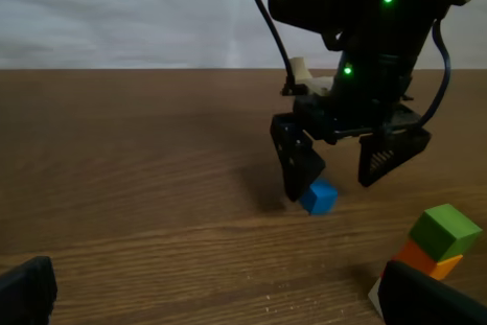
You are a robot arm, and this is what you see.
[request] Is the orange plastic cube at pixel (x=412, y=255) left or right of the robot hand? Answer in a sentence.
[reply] The orange plastic cube at pixel (x=412, y=255) lies to the gripper's right.
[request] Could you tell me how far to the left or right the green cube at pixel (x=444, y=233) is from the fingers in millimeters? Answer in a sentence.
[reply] The left/right displacement of the green cube at pixel (x=444, y=233) relative to the tool tip is 149 millimeters right.
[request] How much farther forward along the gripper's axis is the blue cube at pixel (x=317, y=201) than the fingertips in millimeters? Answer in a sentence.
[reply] Only counting the approach direction, the blue cube at pixel (x=317, y=201) is forward of the fingertip plane by 232 millimeters.
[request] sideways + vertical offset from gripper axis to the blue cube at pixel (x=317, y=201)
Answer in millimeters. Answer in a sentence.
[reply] To line the gripper up with the blue cube at pixel (x=317, y=201) in its own frame, it should move 94 millimeters right and 127 millimeters down.
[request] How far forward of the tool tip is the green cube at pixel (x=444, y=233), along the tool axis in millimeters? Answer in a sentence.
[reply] Projected onto the approach axis, the distance from the fingertips to the green cube at pixel (x=444, y=233) comes to 119 millimeters.
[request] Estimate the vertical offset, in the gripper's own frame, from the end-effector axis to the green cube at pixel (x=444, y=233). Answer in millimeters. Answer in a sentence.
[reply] The gripper's vertical error to the green cube at pixel (x=444, y=233), expressed in its own frame, is 75 millimeters down.
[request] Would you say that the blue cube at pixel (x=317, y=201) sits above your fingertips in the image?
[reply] Yes.
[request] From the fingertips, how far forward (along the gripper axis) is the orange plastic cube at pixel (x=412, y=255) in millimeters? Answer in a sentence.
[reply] Projected onto the approach axis, the distance from the fingertips to the orange plastic cube at pixel (x=412, y=255) comes to 133 millimeters.
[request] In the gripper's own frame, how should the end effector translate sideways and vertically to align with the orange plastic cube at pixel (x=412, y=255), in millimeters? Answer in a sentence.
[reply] The alignment correction needed for the orange plastic cube at pixel (x=412, y=255) in the gripper's frame is 143 millimeters right and 107 millimeters down.
